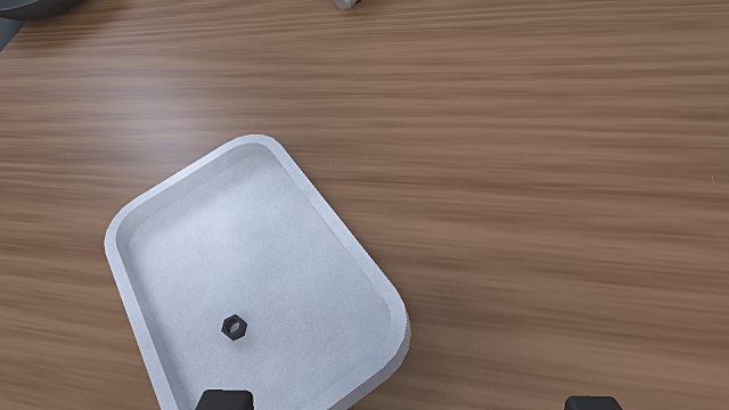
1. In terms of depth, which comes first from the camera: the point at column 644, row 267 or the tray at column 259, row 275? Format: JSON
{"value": "point at column 644, row 267"}
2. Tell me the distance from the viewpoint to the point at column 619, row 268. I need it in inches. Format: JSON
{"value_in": 8.3}
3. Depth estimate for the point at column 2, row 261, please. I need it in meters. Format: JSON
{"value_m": 0.286}
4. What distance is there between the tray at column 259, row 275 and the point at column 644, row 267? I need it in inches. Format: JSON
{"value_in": 6.8}
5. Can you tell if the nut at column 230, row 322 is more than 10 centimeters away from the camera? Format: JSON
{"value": true}
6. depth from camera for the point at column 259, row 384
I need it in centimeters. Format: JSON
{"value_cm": 21.0}
